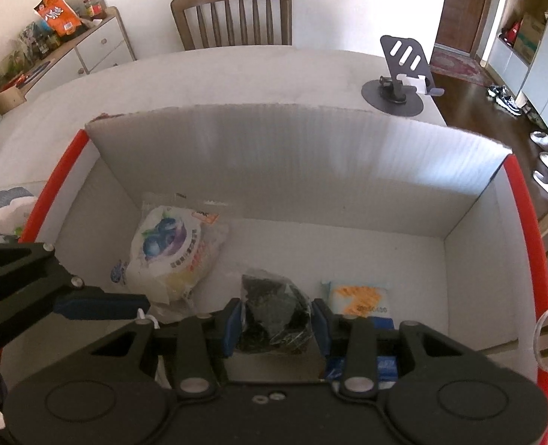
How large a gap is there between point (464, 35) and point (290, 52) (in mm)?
2757

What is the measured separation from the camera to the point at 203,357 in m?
0.066

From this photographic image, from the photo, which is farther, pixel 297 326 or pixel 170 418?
pixel 297 326

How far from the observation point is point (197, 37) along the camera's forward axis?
0.914m

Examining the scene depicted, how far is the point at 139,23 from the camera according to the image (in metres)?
0.868

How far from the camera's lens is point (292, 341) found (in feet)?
0.416

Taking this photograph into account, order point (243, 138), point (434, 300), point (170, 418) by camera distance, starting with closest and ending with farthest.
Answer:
point (170, 418) < point (243, 138) < point (434, 300)

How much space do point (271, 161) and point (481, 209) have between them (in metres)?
0.142

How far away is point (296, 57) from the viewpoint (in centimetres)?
37.0

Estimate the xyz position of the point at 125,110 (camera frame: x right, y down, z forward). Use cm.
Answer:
(-21.7, -16.7, 34.4)

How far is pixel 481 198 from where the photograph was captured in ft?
0.479

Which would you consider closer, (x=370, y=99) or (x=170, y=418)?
(x=170, y=418)

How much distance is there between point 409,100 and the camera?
0.303m

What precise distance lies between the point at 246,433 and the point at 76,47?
1.152m

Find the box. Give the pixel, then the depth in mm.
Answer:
(284, 152), 161 mm

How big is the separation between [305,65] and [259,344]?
373 mm

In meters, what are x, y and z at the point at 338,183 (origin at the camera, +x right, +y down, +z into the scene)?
(0.042, -0.026, 0.175)

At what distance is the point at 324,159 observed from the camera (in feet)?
0.526

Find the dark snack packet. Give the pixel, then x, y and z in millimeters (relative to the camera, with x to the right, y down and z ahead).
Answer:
(273, 317), at (0, 45, 127)
